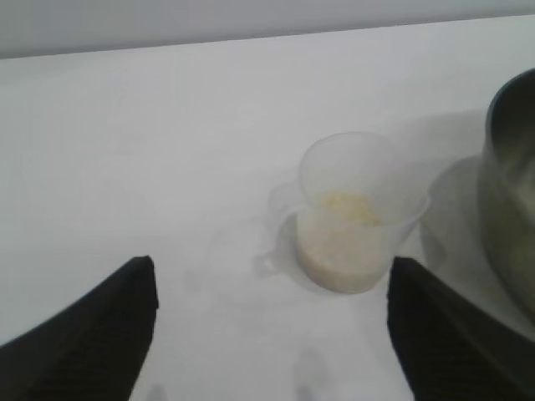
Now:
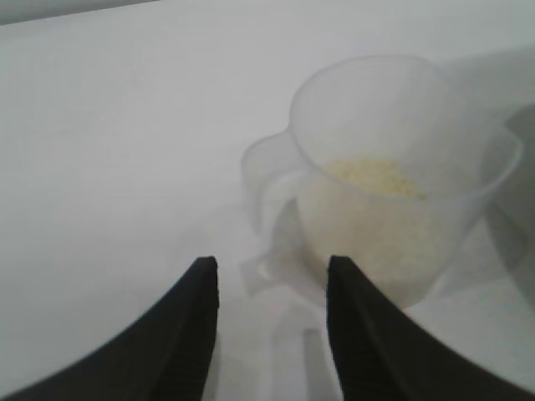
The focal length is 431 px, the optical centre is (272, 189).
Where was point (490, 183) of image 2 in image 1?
[427, 213]
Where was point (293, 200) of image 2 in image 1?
[294, 216]
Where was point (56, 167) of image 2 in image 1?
[119, 180]
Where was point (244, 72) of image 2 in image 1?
[257, 113]
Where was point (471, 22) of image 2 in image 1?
[432, 86]
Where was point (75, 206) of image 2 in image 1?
[136, 210]
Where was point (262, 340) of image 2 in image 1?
[267, 307]
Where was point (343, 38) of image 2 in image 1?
[333, 90]
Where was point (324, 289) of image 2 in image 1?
[310, 278]
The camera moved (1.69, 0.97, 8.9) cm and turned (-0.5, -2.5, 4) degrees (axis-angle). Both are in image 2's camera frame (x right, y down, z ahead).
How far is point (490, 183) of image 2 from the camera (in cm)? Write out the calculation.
Same point in image 1: (427, 213)
Lens distortion: small
With the camera's turn undone = (427, 213) rotated by (0.5, 2.5, -4) degrees = (450, 198)
Parallax in x = 450 − 490 = -40 px
Pixels from centre = 450 − 272 = 178 px
Depth = (focal length × move right − pixels from centre × move ahead) ÷ parallax = (431 × 1.69 − 178 × 8.9) ÷ (-40) = (728.39 − 1584.2) ÷ (-40) = -855.81 ÷ (-40) = 21.4 cm
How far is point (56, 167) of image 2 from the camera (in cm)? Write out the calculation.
Same point in image 1: (119, 180)
Lens distortion: small
With the camera's turn undone = (119, 180) rotated by (0.5, 2.5, -4) degrees = (139, 186)
Parallax in x = 139 − 56 = 83 px
Pixels from centre = 139 − 272 = -133 px
Depth = (focal length × move right − pixels from centre × move ahead) ÷ parallax = (431 × 1.69 − (-133) × 8.9) ÷ 83 = (728.39 − (-1183.7)) ÷ 83 = 1912.09 ÷ 83 = 23.0 cm
